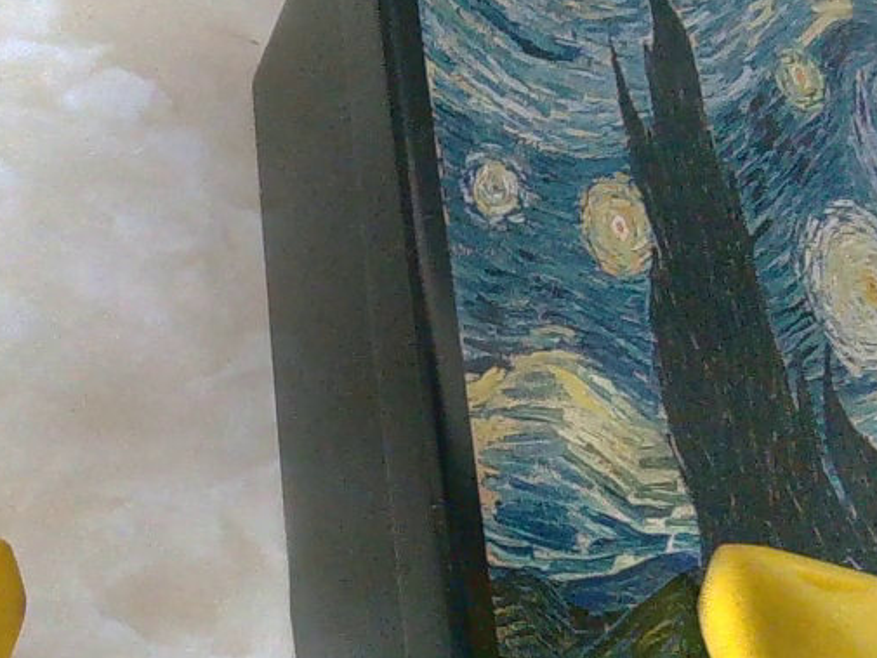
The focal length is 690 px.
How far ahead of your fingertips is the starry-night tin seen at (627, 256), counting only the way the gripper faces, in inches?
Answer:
About 1.0 in
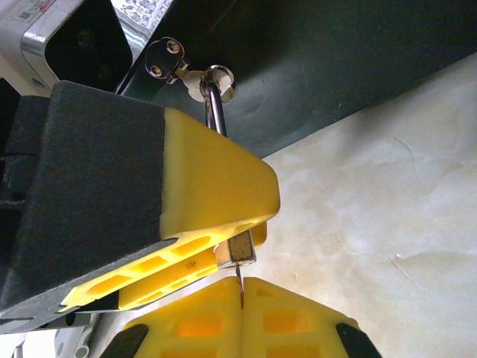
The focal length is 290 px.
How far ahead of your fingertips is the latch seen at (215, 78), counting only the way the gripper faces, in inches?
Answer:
About 2.7 in
